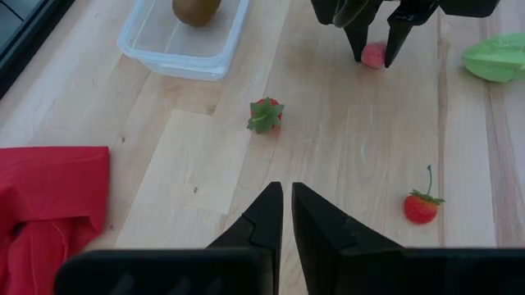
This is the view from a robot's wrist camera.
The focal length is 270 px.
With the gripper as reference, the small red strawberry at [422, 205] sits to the right.
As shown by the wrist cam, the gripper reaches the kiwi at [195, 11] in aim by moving up.
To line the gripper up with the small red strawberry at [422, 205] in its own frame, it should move 12.4 cm to the right and 6.6 cm down.
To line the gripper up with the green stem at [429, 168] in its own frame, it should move 14.3 cm to the right and 4.4 cm down.
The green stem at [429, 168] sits 19.7 cm from the gripper's fingertips.
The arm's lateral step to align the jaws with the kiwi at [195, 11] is 9.3 cm to the left.
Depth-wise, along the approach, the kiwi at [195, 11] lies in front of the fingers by 25.2 cm.
